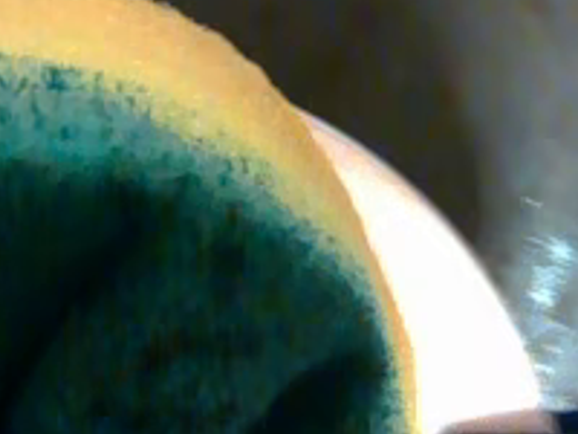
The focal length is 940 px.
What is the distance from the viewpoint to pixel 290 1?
161 mm

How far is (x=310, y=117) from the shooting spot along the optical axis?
16.6cm

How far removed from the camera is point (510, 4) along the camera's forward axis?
0.184 m

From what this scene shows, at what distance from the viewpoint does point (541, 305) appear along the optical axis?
198 mm

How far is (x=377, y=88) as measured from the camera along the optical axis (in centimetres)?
17.2

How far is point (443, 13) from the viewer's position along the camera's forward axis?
177mm

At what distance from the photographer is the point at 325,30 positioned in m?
0.165

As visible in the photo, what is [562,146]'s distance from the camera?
0.641ft

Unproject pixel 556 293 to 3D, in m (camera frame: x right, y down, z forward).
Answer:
(0.049, 0.014, 0.200)

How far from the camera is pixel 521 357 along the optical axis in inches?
7.57
